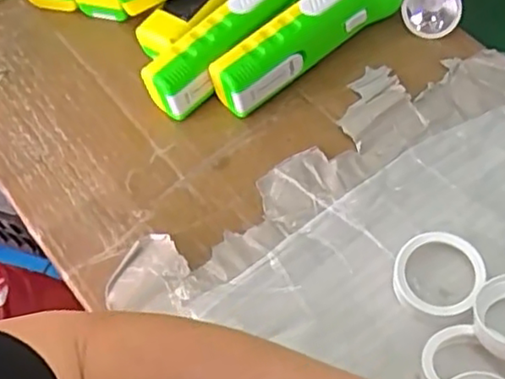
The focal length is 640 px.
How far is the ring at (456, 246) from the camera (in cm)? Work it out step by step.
Edges: (392, 275), (486, 275)
Physical size ≈ 5.4 cm
Size in the image = 486 − 392 = 94 px
Depth = focal length × physical size ÷ size in the image = 640 × 5.4 ÷ 94 = 36.8 cm
